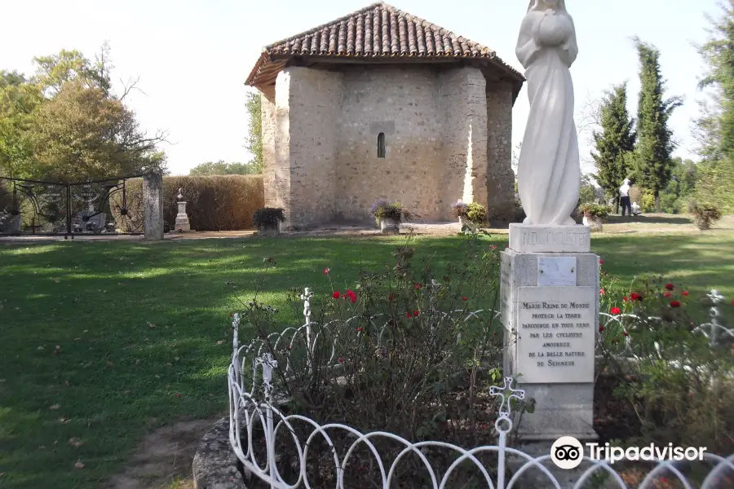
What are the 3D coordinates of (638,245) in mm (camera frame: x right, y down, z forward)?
(6281, 28, 13031)

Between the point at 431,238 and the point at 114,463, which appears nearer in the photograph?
the point at 114,463

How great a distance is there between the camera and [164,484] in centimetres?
351

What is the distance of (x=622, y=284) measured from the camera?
8.39m

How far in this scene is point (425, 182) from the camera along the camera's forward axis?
1830 centimetres

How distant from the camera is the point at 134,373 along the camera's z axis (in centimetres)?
540

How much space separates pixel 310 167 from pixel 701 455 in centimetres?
1626

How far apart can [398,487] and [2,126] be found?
3650 cm

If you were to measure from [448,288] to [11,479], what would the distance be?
301 centimetres

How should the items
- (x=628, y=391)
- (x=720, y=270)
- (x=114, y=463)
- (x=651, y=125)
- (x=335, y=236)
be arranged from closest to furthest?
1. (x=628, y=391)
2. (x=114, y=463)
3. (x=720, y=270)
4. (x=335, y=236)
5. (x=651, y=125)

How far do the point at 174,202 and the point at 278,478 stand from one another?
70.9ft

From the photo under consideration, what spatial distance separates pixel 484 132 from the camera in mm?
17297

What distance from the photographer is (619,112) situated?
31.6m

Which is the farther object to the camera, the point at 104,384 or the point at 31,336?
the point at 31,336

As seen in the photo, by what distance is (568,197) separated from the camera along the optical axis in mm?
3725

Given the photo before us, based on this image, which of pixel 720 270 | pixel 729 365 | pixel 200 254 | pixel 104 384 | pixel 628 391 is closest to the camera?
pixel 729 365

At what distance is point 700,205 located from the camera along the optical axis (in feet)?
50.3

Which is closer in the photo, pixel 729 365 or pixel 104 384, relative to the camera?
pixel 729 365

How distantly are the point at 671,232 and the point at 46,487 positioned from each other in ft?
52.3

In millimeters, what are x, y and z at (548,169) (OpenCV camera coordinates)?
(1190, -495, 3699)

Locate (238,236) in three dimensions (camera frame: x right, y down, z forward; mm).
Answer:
(-3866, -233, 16984)

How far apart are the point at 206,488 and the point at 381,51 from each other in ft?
50.2

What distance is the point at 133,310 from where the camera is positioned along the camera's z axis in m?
7.64
